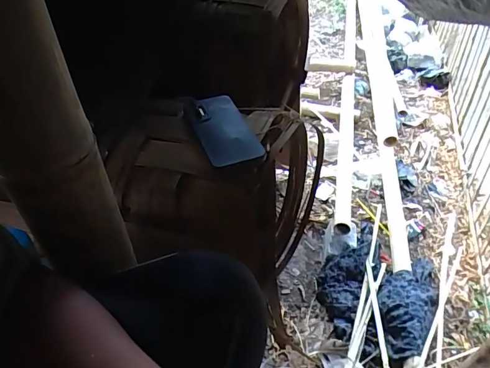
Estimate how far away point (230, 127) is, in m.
0.57
